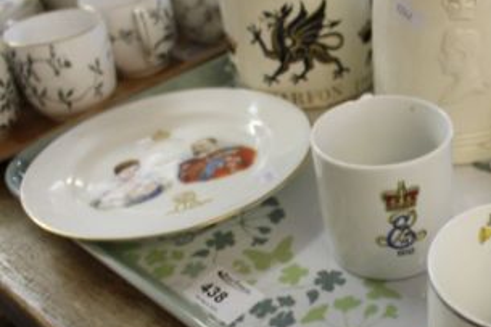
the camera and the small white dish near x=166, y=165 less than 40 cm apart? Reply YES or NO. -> NO
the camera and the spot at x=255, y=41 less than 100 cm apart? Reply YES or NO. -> YES
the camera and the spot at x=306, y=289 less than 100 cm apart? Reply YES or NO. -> YES
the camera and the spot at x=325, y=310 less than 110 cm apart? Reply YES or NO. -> YES
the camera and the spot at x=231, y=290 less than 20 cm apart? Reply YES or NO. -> NO
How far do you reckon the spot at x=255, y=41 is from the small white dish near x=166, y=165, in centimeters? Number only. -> 8.8
